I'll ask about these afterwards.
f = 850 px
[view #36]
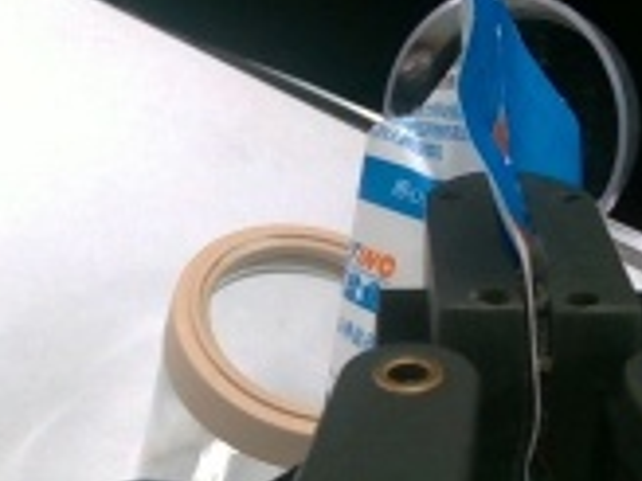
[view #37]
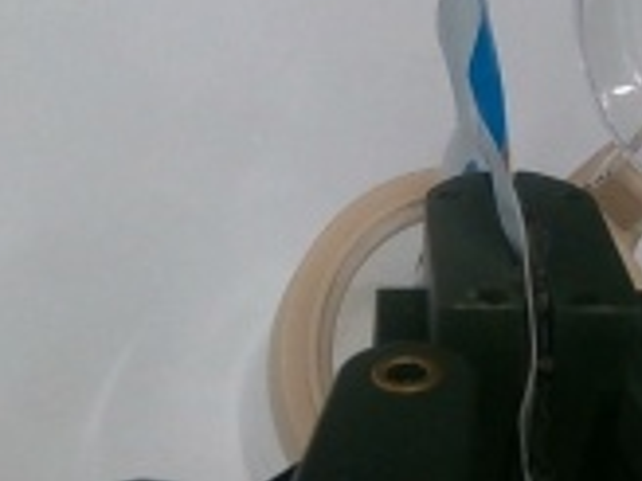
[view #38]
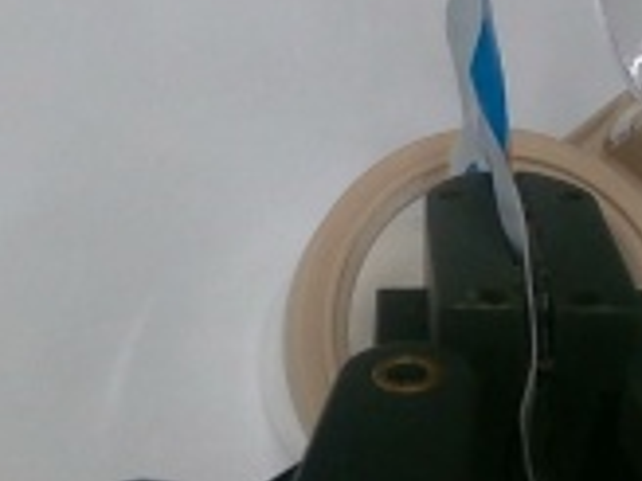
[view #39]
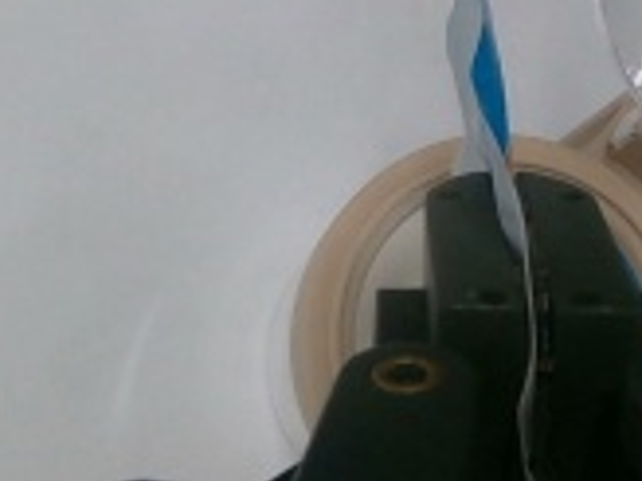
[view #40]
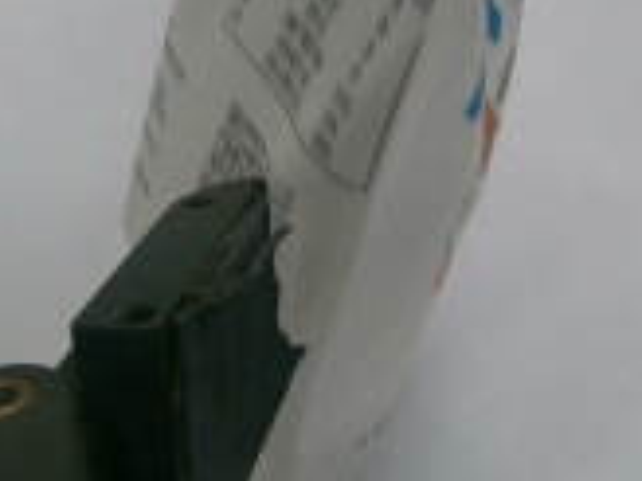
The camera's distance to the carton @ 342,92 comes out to 4.6 inches.
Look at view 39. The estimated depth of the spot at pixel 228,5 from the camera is 10.2 inches.
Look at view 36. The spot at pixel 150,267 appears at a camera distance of 14.7 inches.
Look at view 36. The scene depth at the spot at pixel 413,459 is 2.6 inches.
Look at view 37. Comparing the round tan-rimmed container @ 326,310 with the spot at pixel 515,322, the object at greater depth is the round tan-rimmed container @ 326,310.
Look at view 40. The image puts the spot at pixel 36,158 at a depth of 8.5 inches.
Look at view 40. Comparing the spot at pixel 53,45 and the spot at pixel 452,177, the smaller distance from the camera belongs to the spot at pixel 452,177.
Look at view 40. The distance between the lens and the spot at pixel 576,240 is 9.2 inches.
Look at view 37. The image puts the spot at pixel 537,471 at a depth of 3.4 inches.
